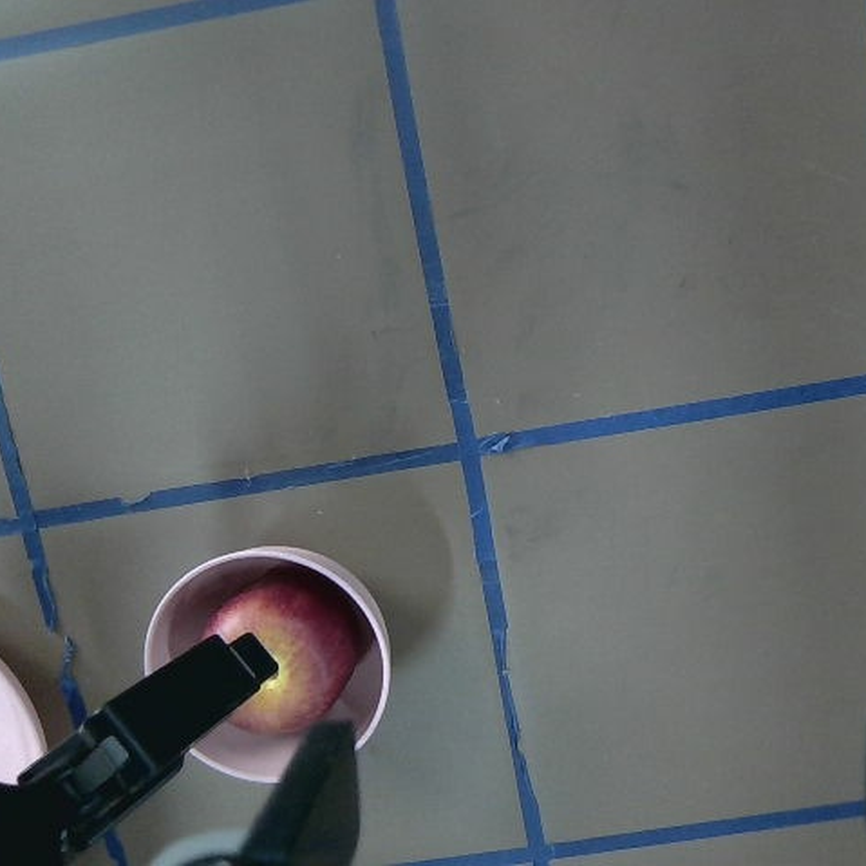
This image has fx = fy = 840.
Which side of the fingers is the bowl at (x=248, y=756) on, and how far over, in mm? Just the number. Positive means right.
-161
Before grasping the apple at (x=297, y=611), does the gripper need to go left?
Yes.
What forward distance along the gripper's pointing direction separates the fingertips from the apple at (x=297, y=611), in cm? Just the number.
23.1
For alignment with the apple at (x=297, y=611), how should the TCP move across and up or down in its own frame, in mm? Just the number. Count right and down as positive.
(-131, 50)
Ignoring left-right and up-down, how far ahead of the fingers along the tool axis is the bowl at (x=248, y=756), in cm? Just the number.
24.2
